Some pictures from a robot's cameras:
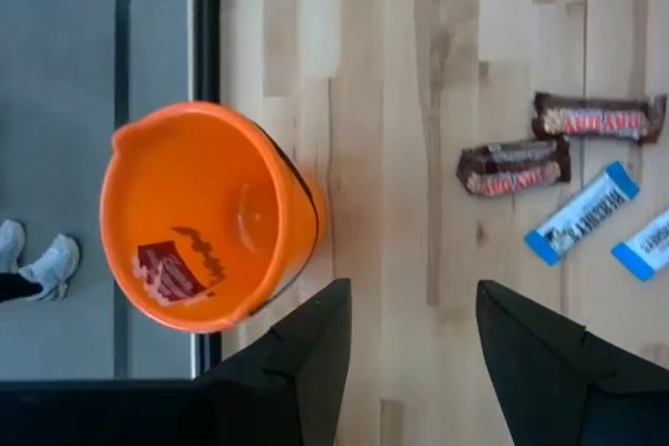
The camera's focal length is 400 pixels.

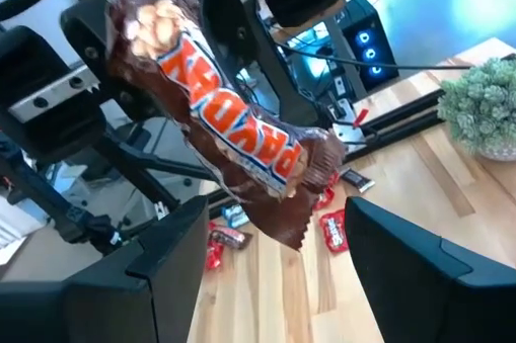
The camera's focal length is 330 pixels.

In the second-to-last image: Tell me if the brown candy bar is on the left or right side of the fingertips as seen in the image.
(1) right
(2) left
(1)
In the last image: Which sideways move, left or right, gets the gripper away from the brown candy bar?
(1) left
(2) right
(2)
